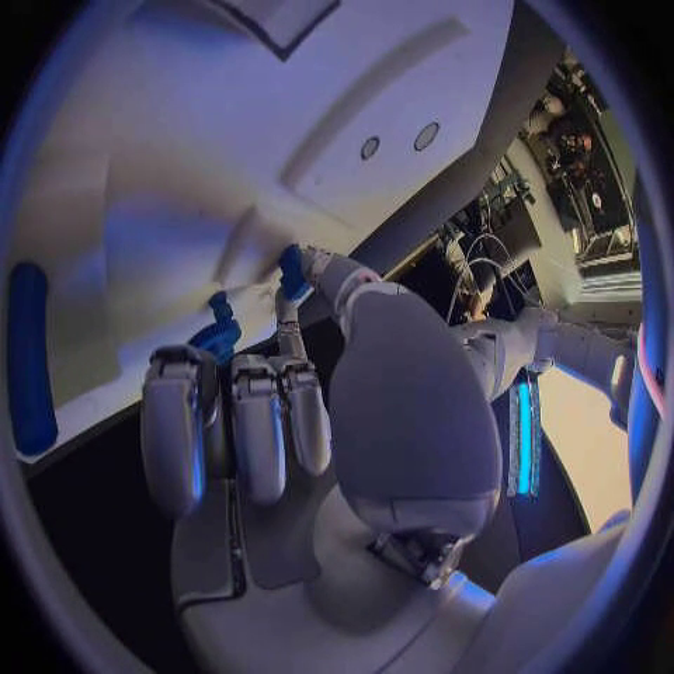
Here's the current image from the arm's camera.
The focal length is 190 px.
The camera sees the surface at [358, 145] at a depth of 79mm.
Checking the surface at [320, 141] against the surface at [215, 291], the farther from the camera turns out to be the surface at [215, 291].
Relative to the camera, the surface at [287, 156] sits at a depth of 68mm.
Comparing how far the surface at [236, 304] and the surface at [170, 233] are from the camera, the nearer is the surface at [170, 233].
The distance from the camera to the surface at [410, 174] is 132mm.
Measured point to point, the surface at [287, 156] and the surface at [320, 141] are 16mm apart.
